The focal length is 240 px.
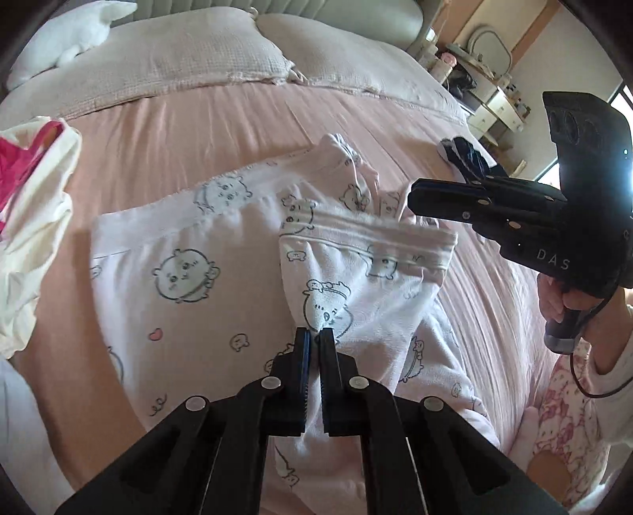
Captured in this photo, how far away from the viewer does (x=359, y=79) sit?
0.373m

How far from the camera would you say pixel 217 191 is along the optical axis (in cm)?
18.1

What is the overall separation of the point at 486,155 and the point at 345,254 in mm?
738

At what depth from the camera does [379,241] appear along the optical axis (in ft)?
0.624

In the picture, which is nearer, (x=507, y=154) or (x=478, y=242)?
(x=478, y=242)

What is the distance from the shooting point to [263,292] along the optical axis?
16.1cm

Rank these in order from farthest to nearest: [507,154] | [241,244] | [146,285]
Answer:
[507,154], [241,244], [146,285]

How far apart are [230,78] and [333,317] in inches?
14.07

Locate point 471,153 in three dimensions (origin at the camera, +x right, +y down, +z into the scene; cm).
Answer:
(31.7, -23.3, 37.3)

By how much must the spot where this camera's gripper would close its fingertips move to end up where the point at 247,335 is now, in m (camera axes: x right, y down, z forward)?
(-0.041, 0.006, 0.015)

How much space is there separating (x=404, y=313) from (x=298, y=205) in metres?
0.116

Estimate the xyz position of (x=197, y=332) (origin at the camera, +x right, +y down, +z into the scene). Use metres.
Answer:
(-0.072, 0.038, 0.136)

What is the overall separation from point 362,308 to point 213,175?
16.8cm

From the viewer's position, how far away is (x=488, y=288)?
0.871 ft

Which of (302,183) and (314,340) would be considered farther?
(302,183)

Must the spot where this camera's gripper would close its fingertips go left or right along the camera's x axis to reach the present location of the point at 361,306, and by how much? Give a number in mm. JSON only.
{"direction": "right", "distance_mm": 32}

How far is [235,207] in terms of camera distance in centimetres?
18.1

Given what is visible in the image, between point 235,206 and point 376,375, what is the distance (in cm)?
15.9

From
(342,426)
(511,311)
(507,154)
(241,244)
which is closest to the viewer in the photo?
(342,426)

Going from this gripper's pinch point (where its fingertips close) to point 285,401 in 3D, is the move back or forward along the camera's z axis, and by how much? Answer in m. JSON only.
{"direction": "back", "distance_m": 0.058}

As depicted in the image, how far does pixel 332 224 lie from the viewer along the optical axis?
7.25 inches

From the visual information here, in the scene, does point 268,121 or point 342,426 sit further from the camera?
point 268,121

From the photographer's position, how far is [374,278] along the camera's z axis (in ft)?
0.572

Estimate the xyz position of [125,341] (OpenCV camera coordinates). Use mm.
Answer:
(-117, 44, 114)

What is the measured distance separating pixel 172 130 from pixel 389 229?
0.249 m

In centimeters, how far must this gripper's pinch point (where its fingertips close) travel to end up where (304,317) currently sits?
1.1

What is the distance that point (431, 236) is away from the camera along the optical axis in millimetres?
196
